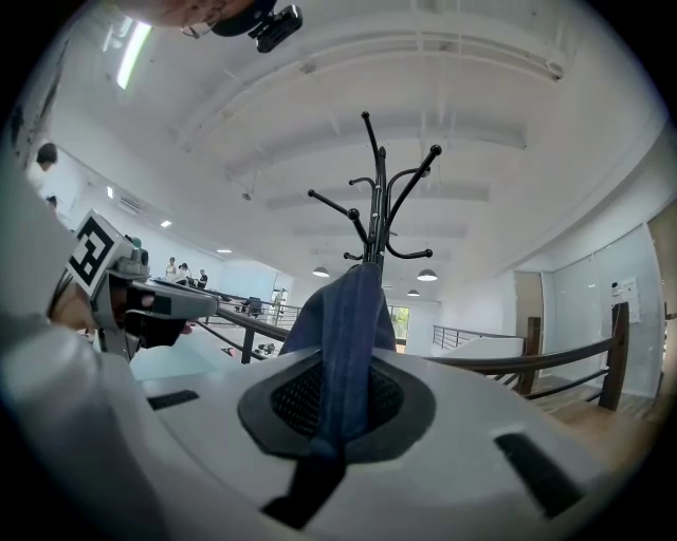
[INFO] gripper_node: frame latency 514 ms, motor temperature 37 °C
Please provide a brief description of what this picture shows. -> A fisheye view of a bright, white-walled indoor space shows a black coat rack with dark blue fabric near the gripper, with railings and several people in the background.
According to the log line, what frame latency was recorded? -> 514 ms
Which is closer to the camera if you compare the spot at pixel (460, 218) and the blue fabric located at (345, 338)? -> the blue fabric located at (345, 338)
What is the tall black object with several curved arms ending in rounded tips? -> A coat rack
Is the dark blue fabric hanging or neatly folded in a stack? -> Hanging
